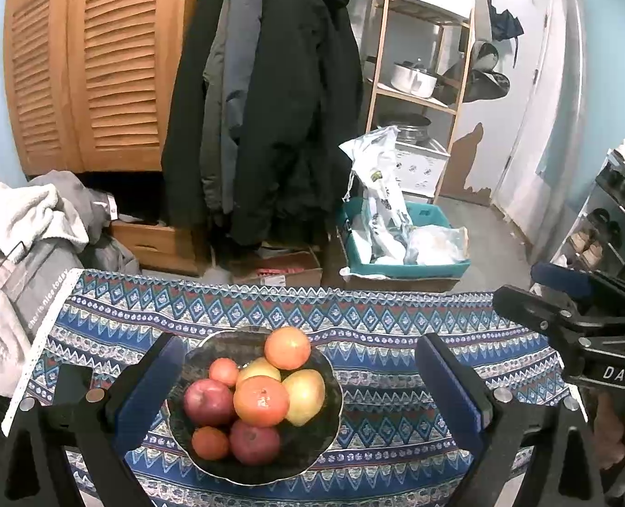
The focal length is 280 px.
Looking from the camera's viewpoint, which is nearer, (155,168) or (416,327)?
(416,327)

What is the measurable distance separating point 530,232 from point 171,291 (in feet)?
6.734

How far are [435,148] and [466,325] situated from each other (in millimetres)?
623

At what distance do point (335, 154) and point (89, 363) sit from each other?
67.3 cm

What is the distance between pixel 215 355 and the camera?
1.415 ft

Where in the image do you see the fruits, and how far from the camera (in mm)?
(261, 399), 292 mm

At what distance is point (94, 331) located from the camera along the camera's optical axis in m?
0.386

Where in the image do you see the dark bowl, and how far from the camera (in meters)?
(328, 427), 0.316 meters

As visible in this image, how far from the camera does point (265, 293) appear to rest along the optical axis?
0.519 meters

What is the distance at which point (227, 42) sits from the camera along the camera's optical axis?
452mm

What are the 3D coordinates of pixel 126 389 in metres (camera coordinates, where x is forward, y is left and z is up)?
(0.067, 0.057, -0.043)

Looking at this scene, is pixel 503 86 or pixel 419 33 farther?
pixel 419 33

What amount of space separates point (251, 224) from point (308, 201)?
0.559ft

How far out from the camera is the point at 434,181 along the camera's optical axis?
2.846 ft

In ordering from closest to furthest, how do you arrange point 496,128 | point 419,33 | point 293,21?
point 293,21, point 419,33, point 496,128

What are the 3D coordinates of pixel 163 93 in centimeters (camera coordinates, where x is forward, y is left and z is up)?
(55.0, 36.5, 39.9)

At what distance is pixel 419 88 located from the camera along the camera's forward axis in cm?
73.2

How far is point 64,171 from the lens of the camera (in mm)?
594

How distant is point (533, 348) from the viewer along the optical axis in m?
0.493
